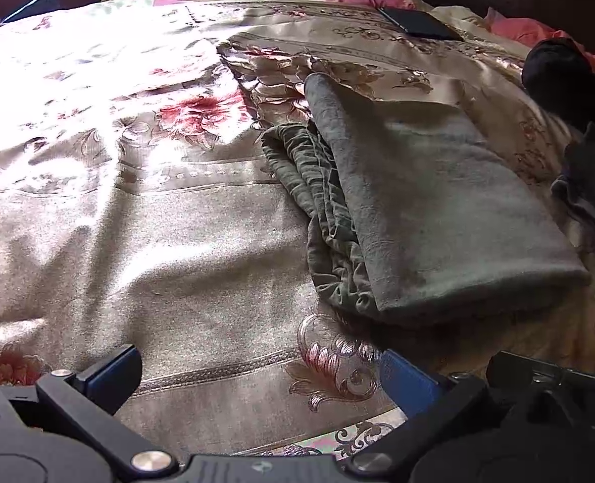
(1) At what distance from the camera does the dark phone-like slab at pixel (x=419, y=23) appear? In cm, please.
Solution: Roughly 83.8 cm.
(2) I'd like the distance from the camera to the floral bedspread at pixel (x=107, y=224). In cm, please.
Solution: Roughly 22.5 cm.
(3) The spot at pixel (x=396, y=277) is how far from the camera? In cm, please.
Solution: Roughly 17.2 cm.
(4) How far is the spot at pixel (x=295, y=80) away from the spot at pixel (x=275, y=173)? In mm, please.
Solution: Roughly 200 mm.
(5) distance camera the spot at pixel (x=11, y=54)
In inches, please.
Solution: Roughly 19.5 in.
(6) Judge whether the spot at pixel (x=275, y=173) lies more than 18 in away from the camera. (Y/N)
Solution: N.
